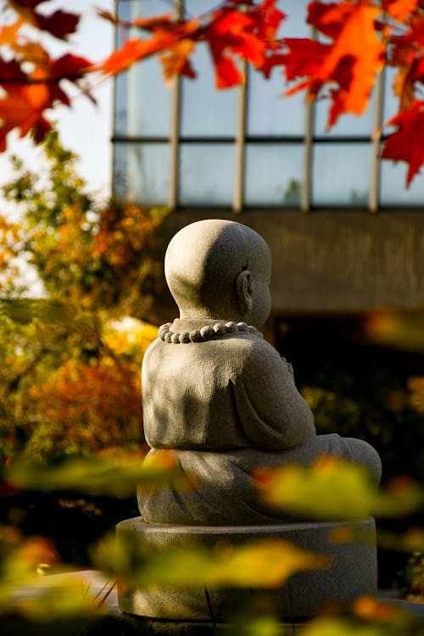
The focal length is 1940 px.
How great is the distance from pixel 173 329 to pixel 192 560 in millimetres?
6990

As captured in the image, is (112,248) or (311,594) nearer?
(311,594)

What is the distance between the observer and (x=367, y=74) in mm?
3340

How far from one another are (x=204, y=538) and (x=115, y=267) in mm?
18375

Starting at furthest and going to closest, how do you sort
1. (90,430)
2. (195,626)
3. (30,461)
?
1. (90,430)
2. (195,626)
3. (30,461)

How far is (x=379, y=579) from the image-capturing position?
59.1ft

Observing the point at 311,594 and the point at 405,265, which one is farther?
the point at 405,265

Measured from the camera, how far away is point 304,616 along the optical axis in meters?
7.75

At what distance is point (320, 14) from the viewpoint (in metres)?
3.69

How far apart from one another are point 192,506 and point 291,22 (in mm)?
16439

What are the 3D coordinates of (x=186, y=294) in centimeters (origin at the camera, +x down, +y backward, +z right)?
(-10, -829, -11)

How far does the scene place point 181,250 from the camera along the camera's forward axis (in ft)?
27.1

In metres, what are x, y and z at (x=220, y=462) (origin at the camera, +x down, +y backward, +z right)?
(0.60, -7.98, 0.04)

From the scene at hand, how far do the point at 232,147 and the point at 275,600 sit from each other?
17.6 meters

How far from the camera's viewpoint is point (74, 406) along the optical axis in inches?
949

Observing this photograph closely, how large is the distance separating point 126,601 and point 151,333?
2346 cm

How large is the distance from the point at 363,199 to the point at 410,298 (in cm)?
139

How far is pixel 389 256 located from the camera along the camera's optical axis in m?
24.2

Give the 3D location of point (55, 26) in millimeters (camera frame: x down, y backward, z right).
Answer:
(-611, -4062, -328)

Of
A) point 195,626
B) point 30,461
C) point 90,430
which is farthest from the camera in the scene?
point 90,430

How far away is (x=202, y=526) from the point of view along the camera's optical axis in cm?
800

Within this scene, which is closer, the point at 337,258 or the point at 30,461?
the point at 30,461

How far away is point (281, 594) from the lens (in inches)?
298
